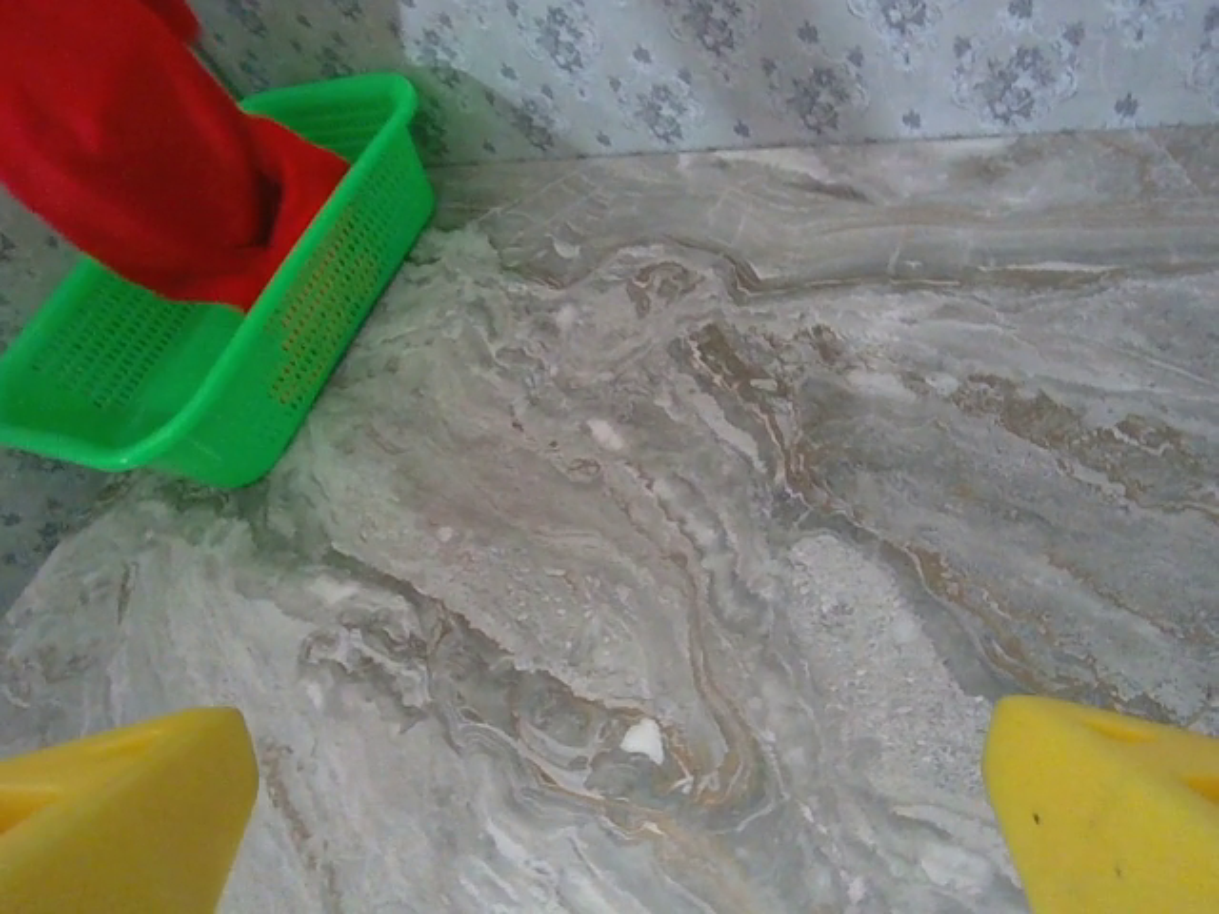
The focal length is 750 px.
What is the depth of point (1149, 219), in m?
0.391
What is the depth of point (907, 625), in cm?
32.7
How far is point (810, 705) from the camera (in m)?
0.324
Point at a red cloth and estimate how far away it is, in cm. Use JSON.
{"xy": [193, 195], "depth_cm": 52.4}
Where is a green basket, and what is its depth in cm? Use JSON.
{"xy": [120, 379], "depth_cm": 62.5}
